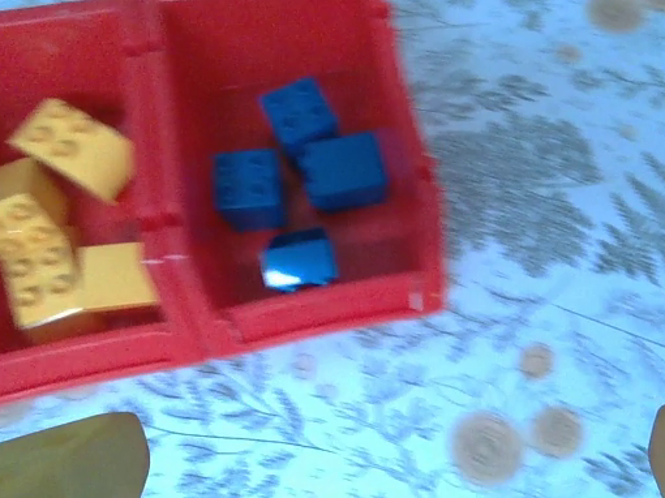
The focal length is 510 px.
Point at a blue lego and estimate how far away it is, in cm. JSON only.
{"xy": [247, 176], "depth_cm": 26.7}
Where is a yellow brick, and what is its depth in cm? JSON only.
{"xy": [69, 141], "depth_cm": 26.4}
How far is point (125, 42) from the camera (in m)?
0.241
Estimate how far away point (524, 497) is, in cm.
26.6
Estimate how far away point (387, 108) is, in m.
0.248
